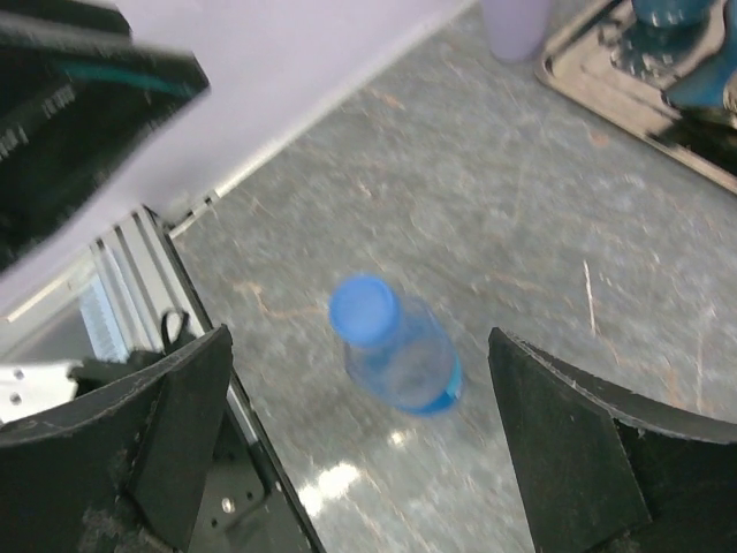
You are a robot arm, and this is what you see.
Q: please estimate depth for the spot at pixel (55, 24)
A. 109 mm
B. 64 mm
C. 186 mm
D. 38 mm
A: C.
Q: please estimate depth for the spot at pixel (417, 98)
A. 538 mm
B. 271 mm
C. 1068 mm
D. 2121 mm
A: A.
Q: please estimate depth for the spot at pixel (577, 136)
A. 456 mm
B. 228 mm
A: A.
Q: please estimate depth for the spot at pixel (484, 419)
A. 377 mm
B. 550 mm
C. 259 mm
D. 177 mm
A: A.
